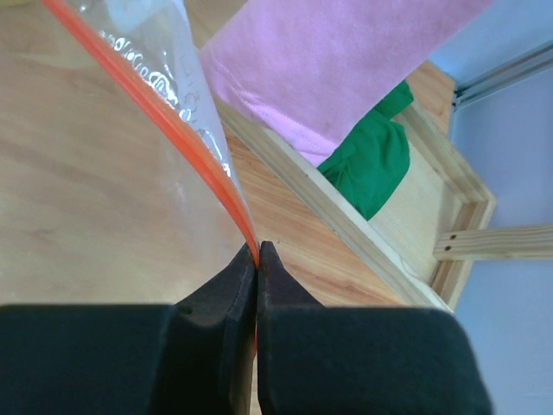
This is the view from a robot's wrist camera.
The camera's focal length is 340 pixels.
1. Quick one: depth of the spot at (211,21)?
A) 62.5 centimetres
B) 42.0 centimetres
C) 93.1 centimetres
B) 42.0 centimetres
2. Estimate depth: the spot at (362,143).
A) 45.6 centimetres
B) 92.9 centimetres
A) 45.6 centimetres
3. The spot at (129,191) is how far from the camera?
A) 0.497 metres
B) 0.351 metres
B) 0.351 metres
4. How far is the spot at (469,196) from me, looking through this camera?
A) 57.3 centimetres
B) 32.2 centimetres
A) 57.3 centimetres
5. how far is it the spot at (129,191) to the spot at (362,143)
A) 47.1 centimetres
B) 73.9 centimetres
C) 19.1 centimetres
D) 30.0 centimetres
D) 30.0 centimetres
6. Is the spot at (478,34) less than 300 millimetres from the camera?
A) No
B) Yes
A) No
